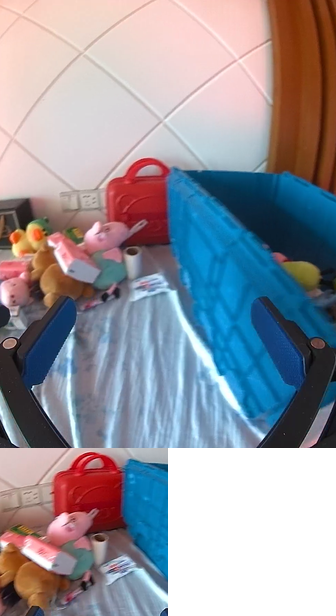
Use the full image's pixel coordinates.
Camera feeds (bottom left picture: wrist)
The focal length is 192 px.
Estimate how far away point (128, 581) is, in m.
0.53
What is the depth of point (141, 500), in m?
0.48
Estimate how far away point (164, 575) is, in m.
0.54
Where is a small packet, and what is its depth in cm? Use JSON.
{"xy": [119, 567], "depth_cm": 54.6}
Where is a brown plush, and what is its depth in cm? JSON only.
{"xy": [36, 579], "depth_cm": 40.2}
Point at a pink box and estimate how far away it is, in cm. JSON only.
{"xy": [42, 551], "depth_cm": 41.7}
